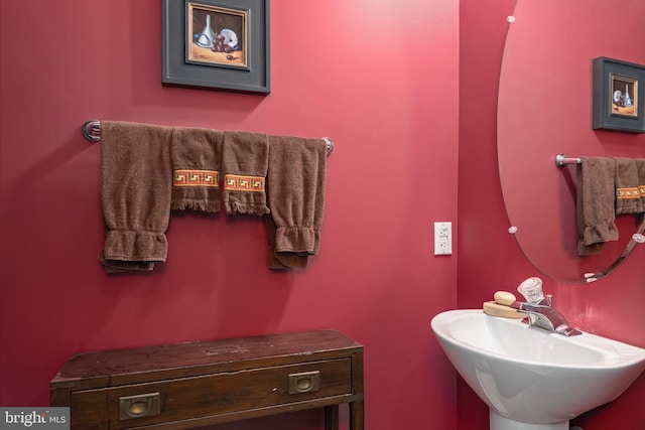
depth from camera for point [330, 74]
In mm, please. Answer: 1639 mm
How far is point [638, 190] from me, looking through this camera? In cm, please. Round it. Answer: 127 cm
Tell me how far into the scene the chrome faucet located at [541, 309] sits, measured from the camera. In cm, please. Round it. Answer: 141 cm
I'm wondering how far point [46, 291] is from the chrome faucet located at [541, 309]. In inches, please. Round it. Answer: 49 in
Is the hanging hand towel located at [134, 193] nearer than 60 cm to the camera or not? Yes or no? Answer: no
